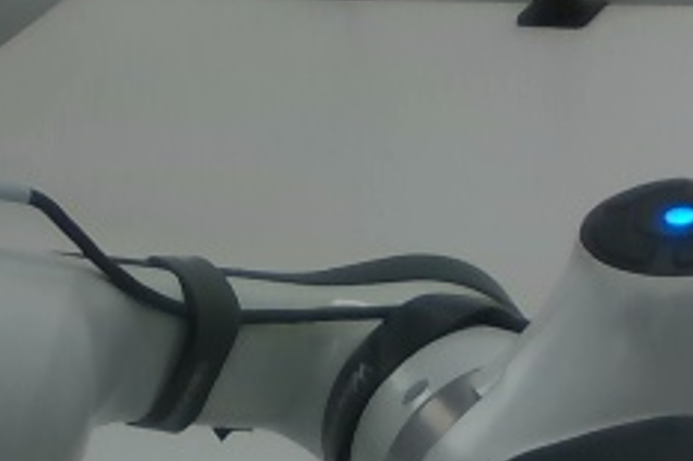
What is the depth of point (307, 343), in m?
0.69
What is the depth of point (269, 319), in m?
0.68
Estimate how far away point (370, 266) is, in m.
0.72
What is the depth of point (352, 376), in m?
0.69
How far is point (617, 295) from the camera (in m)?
0.61
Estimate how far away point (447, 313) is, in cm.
68.1
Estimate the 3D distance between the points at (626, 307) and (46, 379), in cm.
20.5
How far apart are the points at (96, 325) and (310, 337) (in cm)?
13.5
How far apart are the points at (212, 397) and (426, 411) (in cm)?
8.6
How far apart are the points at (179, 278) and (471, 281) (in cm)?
12.6
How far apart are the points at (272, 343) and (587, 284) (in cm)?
12.5
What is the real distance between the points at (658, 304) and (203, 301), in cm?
16.3
